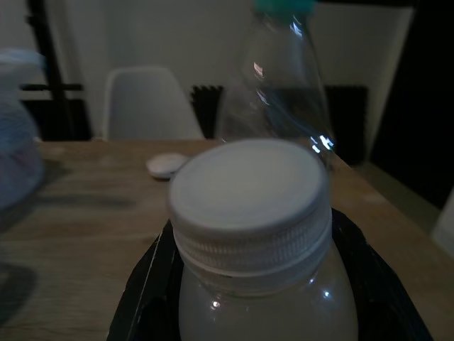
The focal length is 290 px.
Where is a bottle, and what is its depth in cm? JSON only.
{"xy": [265, 278], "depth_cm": 6.0}
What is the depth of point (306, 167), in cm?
7.0
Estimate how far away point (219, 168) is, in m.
0.073
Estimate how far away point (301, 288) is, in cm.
6.6
